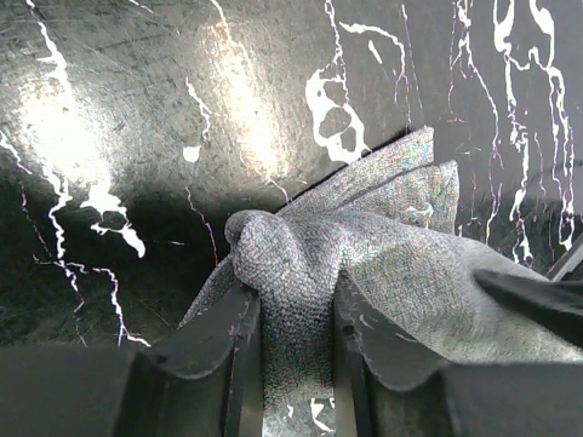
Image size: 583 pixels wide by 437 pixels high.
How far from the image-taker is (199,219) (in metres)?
0.160

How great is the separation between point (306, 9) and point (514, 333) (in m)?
0.156

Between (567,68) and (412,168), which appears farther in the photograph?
(567,68)

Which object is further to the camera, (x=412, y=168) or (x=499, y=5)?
(x=499, y=5)

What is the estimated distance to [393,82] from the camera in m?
0.203

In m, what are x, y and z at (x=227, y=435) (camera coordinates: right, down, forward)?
(-0.007, 0.025, 0.054)

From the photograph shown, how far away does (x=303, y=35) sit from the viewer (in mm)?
171

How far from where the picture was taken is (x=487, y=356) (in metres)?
0.198

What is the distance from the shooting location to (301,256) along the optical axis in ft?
0.436

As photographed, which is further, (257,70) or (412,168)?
(412,168)

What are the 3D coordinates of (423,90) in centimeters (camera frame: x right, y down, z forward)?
(6.1, -6.0, 21.6)

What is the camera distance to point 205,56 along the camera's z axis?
0.492ft

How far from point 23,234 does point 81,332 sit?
3.4 centimetres

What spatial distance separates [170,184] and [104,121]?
0.089 ft

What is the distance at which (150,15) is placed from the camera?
13.8cm

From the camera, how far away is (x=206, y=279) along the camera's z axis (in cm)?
16.5

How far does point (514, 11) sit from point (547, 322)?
0.176 metres

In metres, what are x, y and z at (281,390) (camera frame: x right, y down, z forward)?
(-0.003, 0.046, 0.126)

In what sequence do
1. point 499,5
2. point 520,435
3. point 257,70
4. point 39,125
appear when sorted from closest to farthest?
1. point 520,435
2. point 39,125
3. point 257,70
4. point 499,5

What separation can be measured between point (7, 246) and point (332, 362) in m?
0.091

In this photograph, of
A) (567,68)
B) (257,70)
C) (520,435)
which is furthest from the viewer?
(567,68)

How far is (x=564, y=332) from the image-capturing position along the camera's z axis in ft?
0.504

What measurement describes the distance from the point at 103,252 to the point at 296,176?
0.074 m
